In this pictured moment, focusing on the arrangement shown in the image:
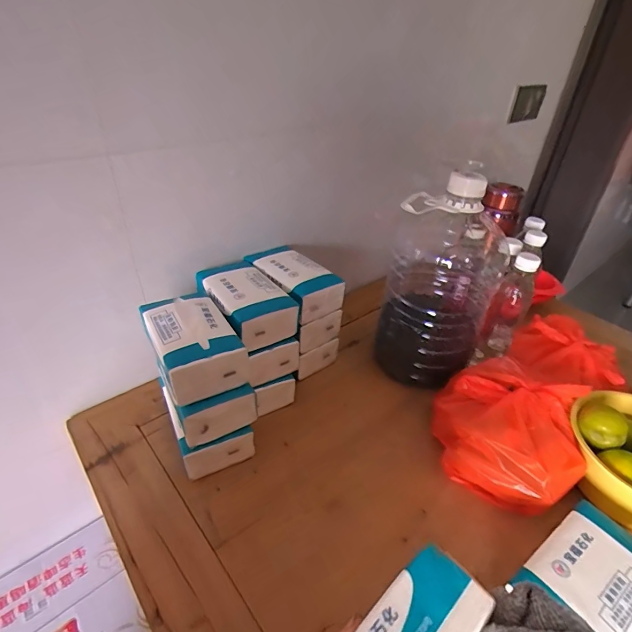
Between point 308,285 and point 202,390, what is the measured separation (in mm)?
224

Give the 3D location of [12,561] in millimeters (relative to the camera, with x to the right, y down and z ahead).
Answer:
(-491, 396, 631)

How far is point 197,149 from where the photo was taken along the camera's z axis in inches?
20.36

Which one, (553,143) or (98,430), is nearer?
(98,430)

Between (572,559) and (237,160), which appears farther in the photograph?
(237,160)

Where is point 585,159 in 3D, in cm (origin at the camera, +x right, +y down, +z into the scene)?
(135.6, -78.6, 196.7)

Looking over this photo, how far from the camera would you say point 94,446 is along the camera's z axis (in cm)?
54.3

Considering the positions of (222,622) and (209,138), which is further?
(209,138)

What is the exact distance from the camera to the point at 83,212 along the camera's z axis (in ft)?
1.780

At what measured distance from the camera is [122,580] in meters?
0.630

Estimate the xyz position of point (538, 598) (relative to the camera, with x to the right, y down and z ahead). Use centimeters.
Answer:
(14.2, 18.0, 24.9)

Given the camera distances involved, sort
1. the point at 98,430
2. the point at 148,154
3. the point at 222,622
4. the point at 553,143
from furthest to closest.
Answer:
1. the point at 553,143
2. the point at 98,430
3. the point at 148,154
4. the point at 222,622

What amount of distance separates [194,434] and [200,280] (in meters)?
0.235

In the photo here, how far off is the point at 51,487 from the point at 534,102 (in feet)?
4.700

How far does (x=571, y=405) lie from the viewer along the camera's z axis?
0.531m

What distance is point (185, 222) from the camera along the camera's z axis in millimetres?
651

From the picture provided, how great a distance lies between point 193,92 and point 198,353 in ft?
0.898

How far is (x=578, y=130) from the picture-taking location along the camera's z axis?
6.197 ft

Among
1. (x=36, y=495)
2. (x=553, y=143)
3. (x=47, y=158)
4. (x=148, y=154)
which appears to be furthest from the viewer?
(x=553, y=143)

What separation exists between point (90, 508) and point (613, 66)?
242.1 cm

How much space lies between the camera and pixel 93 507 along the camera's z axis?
2.227 feet

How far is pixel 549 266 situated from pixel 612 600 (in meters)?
2.301

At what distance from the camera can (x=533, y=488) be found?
0.459 meters
